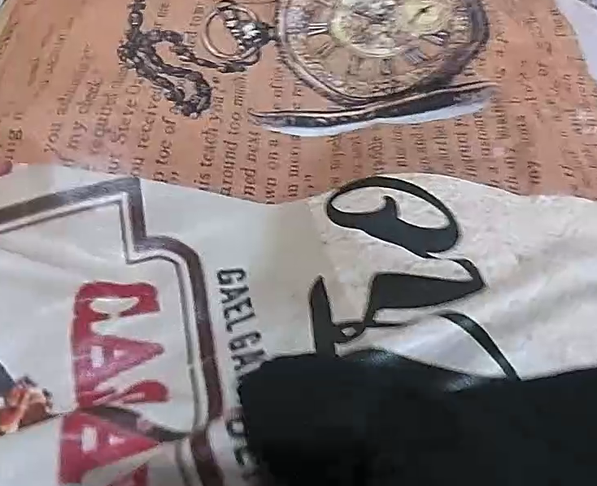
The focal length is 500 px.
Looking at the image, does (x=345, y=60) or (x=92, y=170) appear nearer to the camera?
(x=92, y=170)

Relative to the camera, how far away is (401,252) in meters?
0.189

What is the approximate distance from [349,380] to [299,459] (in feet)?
0.097

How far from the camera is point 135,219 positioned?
0.716 feet

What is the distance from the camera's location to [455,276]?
175 mm

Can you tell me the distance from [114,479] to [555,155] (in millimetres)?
241

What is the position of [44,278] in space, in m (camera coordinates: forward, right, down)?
(0.193, -0.108, 0.010)

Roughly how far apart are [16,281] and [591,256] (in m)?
0.234

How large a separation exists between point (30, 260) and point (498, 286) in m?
0.188

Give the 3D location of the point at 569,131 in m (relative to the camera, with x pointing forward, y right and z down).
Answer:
(0.242, 0.145, -0.068)

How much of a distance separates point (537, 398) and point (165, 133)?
0.200 meters

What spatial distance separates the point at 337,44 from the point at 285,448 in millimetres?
248

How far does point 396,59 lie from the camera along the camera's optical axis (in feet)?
0.908

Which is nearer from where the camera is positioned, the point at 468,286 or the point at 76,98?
the point at 468,286

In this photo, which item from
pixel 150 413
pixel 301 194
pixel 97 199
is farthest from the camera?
pixel 301 194

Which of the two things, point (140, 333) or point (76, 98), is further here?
point (76, 98)

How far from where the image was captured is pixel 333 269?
19.6 centimetres

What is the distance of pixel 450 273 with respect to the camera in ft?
0.582

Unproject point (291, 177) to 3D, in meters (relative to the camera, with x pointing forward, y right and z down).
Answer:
(0.250, -0.004, -0.033)

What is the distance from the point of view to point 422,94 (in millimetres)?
264

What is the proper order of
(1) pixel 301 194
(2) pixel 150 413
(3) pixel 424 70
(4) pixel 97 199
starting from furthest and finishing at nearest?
(3) pixel 424 70 → (1) pixel 301 194 → (4) pixel 97 199 → (2) pixel 150 413

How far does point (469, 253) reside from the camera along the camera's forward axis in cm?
18.7

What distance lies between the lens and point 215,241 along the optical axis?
22.4 centimetres
